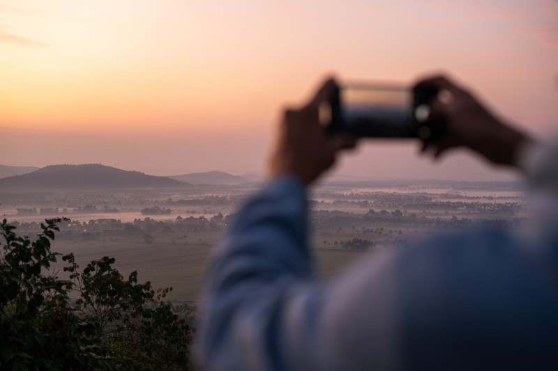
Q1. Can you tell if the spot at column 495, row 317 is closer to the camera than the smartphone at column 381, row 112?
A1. Yep

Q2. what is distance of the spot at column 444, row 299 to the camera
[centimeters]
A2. 82.9 centimeters

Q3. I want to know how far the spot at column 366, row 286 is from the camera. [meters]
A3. 0.853 meters

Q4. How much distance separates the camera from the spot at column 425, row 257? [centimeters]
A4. 84.2 centimeters

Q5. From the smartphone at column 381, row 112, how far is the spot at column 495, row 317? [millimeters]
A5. 505 millimeters

